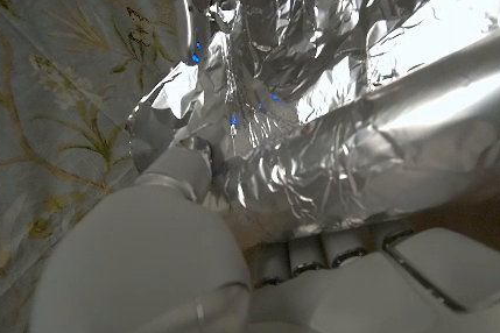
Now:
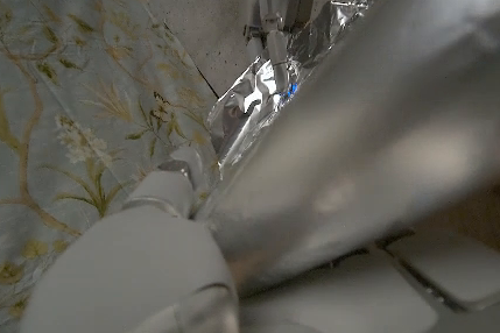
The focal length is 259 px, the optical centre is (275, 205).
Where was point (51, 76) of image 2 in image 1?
[7, 6]
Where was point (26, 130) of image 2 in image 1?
[4, 80]
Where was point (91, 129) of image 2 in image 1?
[71, 67]
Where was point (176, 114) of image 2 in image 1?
[158, 33]
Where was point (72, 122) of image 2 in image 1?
[49, 62]
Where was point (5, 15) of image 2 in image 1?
out of view
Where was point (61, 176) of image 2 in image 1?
[56, 126]
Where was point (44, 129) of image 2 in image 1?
[23, 75]
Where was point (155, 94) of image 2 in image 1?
[129, 11]
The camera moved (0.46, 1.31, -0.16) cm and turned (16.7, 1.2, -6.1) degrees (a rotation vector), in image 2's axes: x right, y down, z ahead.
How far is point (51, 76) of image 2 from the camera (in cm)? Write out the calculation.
Same point in image 1: (7, 6)
Lens distortion: small, but non-square pixels can throw off triangulation
Estimated depth ≈ 46.0 cm
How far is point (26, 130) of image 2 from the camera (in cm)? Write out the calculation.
Same point in image 1: (4, 80)
Lens distortion: small, but non-square pixels can throw off triangulation
Estimated depth ≈ 39.7 cm
